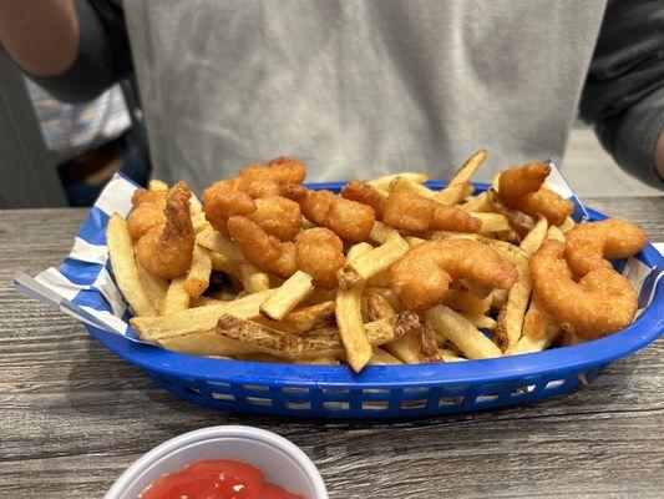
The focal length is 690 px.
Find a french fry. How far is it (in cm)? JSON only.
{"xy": [317, 337], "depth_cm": 31.2}
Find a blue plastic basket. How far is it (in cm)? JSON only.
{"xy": [384, 381], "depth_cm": 29.2}
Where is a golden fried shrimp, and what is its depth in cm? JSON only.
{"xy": [446, 267], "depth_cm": 31.7}
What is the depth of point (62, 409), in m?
0.334
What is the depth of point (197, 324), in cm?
30.3
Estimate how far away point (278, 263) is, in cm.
33.6
